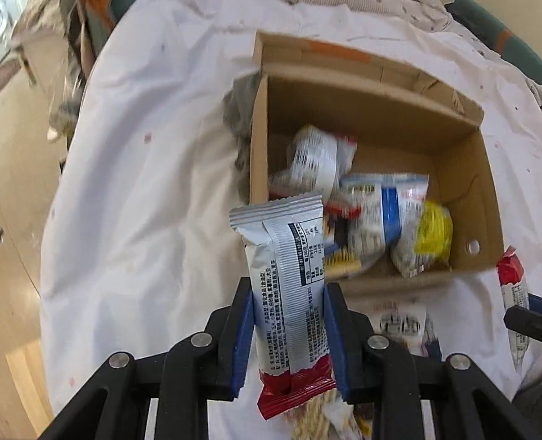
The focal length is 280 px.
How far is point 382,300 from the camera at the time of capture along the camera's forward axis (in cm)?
28.1

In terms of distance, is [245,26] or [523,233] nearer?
[523,233]

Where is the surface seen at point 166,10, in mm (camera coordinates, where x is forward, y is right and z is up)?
(350, -187, 357)

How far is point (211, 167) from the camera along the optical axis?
1.069ft

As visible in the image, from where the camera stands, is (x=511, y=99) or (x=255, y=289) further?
(x=511, y=99)

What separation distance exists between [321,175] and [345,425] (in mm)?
235

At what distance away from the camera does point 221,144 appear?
0.341 metres

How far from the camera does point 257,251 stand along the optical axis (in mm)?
106

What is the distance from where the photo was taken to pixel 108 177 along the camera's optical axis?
288mm

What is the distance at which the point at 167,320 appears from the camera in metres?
0.239

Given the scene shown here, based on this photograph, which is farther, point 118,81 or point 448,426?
point 118,81

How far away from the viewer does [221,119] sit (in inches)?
13.89

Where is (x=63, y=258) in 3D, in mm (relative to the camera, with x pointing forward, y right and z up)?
(246, -234, -43)

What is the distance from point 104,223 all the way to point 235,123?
0.670 feet

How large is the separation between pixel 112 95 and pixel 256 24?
40.3 cm

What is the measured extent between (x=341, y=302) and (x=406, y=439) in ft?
0.197

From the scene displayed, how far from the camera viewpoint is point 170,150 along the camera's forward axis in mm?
318

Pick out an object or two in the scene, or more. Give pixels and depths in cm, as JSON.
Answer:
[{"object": "box", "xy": [483, 183], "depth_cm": 26.6}, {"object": "snack bar", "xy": [287, 286], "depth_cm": 10.8}]
